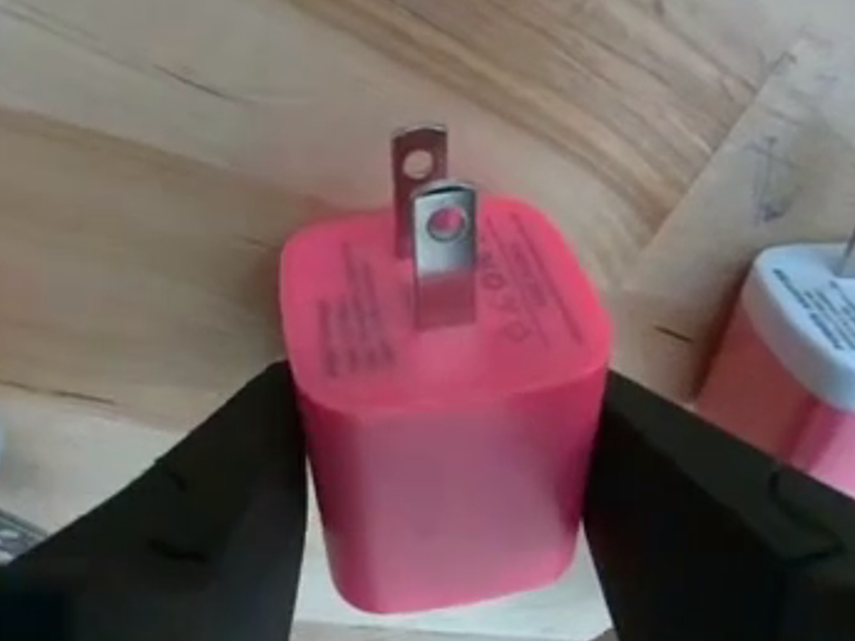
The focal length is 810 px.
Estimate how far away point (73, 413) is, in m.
0.112
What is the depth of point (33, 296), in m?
0.100
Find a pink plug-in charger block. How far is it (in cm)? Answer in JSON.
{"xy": [438, 406], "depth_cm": 7.6}
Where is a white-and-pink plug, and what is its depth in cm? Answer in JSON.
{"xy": [851, 359], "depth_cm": 10.0}
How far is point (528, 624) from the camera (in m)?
0.170
